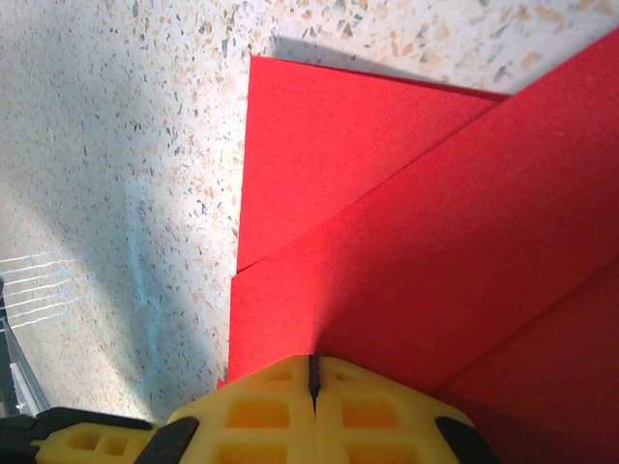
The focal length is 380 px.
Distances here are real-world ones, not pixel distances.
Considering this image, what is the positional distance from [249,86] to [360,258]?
49 mm

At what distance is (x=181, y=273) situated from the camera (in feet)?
0.453

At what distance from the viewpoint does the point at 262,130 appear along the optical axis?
89mm

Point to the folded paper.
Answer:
(435, 261)

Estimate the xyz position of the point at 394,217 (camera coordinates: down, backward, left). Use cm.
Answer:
(-0.3, -6.8, -1.5)

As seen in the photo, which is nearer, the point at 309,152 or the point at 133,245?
the point at 309,152

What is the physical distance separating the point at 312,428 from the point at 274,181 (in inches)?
2.11

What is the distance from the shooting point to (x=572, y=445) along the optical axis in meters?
0.056

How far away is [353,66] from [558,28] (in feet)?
0.112

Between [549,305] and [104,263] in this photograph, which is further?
[104,263]

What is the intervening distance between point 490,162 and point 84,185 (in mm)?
203

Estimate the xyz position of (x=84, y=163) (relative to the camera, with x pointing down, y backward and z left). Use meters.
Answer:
(-0.037, -0.190, 0.115)

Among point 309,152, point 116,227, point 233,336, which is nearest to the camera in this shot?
point 309,152

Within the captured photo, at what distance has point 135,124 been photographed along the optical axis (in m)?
0.143

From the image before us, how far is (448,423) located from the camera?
0.060 m

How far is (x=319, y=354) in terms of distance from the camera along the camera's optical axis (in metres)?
0.090

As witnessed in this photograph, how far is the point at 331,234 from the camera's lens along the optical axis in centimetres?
7.9

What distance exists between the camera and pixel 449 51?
2.38 inches
